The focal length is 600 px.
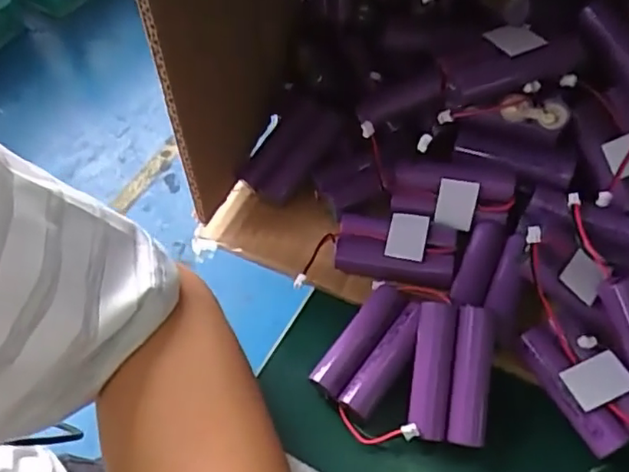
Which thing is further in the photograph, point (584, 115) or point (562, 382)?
point (584, 115)

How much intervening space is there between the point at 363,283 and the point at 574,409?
0.401ft

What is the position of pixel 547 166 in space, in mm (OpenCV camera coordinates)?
(130, -39, 341)

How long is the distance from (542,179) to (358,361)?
0.476 feet

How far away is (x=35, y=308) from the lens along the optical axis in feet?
0.703

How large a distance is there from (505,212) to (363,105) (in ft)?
0.345

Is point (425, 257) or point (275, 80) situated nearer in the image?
point (425, 257)

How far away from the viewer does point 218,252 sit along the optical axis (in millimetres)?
361

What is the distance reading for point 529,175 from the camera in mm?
341

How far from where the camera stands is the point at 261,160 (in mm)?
379

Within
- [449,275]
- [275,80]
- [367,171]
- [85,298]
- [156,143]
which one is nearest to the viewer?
[85,298]

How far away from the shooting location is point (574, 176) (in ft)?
1.102

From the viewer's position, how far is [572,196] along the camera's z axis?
0.327m

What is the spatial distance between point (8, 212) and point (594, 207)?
0.925 feet

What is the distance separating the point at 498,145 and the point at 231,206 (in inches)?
6.40

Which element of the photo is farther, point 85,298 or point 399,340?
point 399,340

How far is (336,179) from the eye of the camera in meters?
0.371

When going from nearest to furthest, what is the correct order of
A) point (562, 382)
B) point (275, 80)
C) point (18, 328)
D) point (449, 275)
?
point (18, 328) < point (562, 382) < point (449, 275) < point (275, 80)

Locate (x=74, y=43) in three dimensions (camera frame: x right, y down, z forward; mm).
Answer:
(-622, -499, 1542)

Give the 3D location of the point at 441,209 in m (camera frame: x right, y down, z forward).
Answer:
(0.072, -0.015, 0.346)

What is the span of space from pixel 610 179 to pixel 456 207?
8.0 cm

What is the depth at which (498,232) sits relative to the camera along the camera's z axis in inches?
13.50

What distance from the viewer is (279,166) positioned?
14.91 inches
